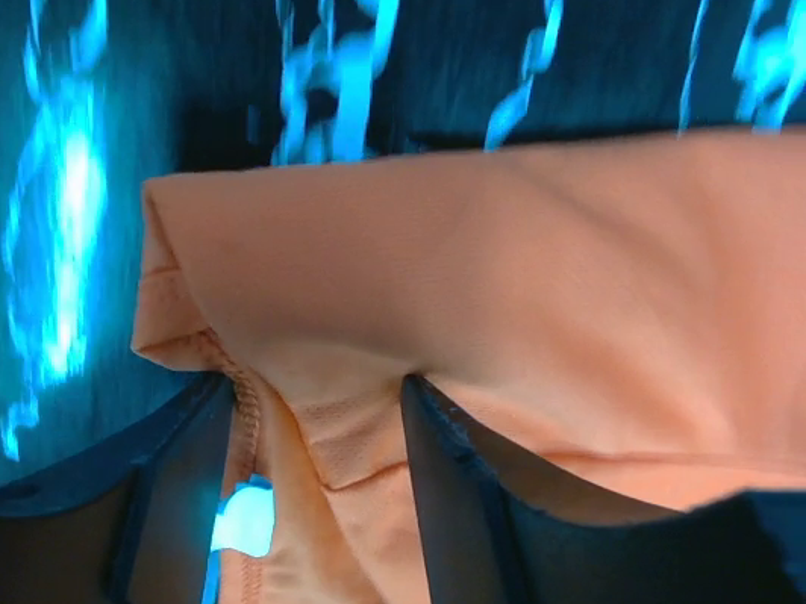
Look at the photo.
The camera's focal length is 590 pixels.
### How far laterally do the gripper fingers have to travel to be aligned with the orange cloth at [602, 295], in mm? A rough figure will do. Positive means right.
67

### Given the gripper's current pointing direction, how far ahead of the fingertips is the orange cloth, in mm? A rough figure will do.
12

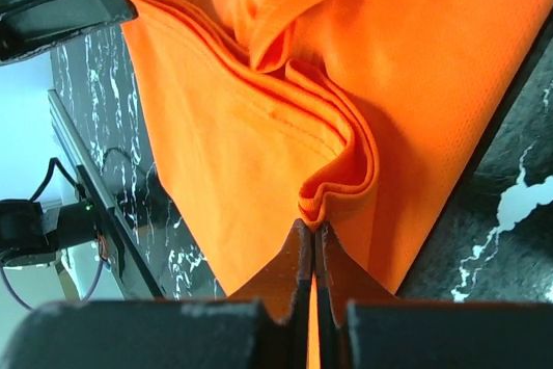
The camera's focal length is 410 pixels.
### How far laterally do the gripper fingers have to travel to be aligned with the orange cloth at [327, 67], in mm? A rough figure will do. Count right as positive.
6

### Given the gripper's current pointing direction, how far ahead of the fingertips is the orange cloth at [327, 67], in mm? A rough figure will do.
65

